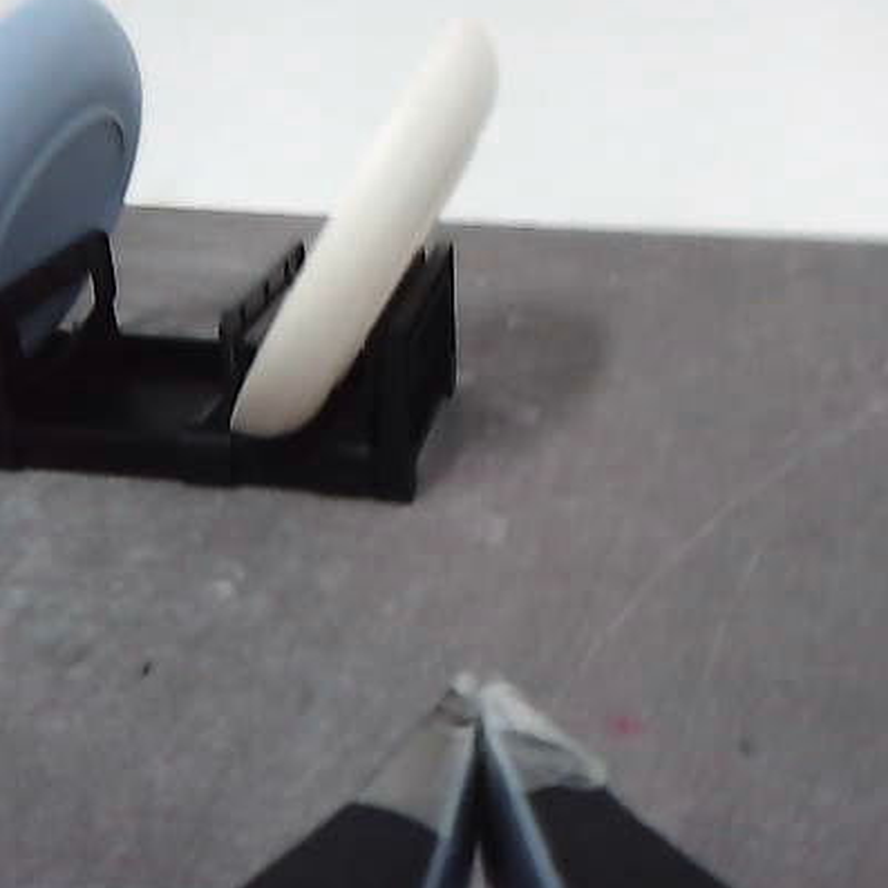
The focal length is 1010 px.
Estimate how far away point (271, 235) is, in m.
0.730
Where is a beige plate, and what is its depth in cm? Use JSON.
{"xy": [376, 231], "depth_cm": 33.8}
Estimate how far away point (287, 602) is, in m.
0.368
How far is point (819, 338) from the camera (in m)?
0.568
